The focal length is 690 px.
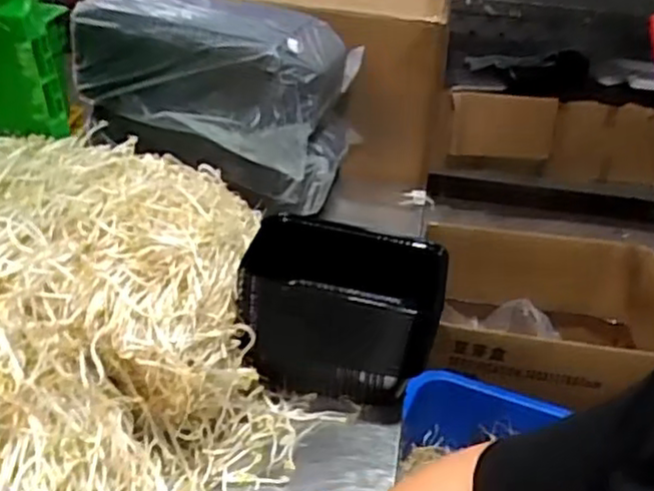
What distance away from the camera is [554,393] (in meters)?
1.280

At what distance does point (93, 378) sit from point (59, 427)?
8.5cm

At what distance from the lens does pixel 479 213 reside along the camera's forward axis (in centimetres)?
267.8

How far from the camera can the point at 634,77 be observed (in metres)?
2.494

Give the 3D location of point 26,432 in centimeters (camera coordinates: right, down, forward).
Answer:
(-20.0, 12.5, 45.6)

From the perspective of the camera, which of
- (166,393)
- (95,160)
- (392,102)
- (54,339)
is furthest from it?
(392,102)

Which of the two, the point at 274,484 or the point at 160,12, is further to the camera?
the point at 160,12

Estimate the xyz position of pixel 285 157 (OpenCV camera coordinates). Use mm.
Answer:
(-48, -102, 827)

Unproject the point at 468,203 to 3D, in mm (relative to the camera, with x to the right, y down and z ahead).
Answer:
(560, -161, 2756)

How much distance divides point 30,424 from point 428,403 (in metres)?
0.706

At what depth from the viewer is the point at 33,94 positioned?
2.581ft

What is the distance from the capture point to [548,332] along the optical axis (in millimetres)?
1593

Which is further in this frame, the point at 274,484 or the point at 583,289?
the point at 583,289

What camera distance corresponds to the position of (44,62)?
2.539 feet

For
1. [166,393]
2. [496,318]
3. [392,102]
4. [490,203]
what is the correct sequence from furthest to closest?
[490,203]
[496,318]
[392,102]
[166,393]

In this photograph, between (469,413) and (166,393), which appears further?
(469,413)

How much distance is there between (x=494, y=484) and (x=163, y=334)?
1.036ft

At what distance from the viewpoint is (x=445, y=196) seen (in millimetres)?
2748

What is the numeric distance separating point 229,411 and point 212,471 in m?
0.060

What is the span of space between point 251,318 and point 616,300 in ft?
4.252

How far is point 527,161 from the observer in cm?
265.8

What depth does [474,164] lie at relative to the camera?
2567 millimetres

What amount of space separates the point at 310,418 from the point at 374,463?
7.5 cm
